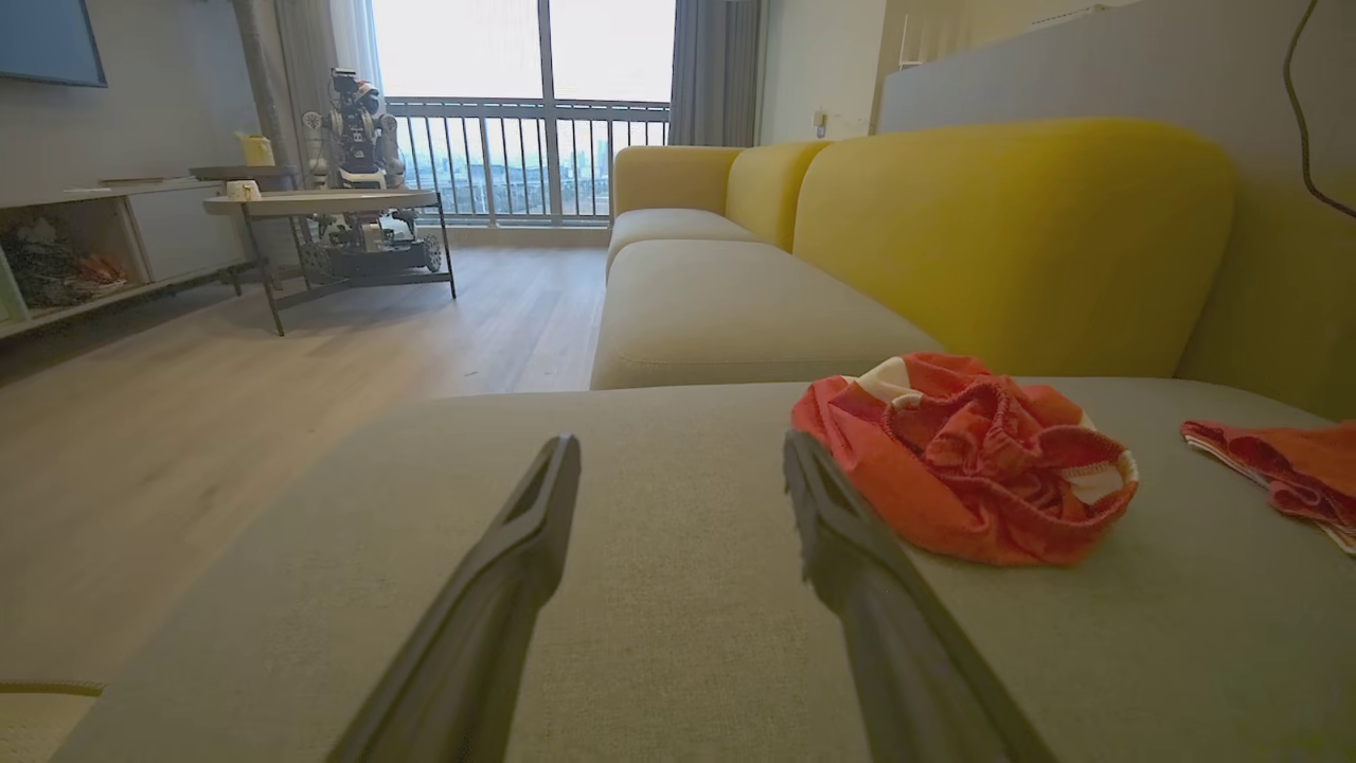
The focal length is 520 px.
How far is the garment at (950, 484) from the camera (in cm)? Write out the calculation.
Actual span ≈ 11.5 cm
Endpoints: (926, 548), (992, 375)
Span in pixels = √((992 - 926)² + (548 - 375)²) = 185 px
Depth = focal length × actual span / span in pixels = 520 × 11.5 / 185 = 32.3 cm
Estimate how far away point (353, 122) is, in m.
2.466
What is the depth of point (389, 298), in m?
2.356
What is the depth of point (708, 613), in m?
0.274
